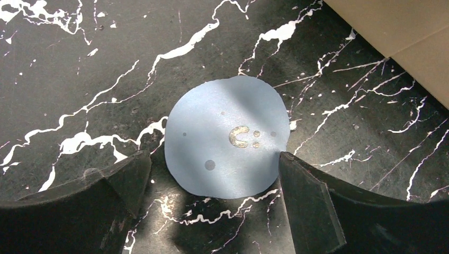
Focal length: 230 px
Planning a pinch grasp on the blue-grey coaster seen at (228, 129): how wide is it? [mm] Roughly is fine.
84 millimetres
Camera-to-blue-grey coaster seen at (228, 129) range? [mm] Roughly is fine.
157 millimetres
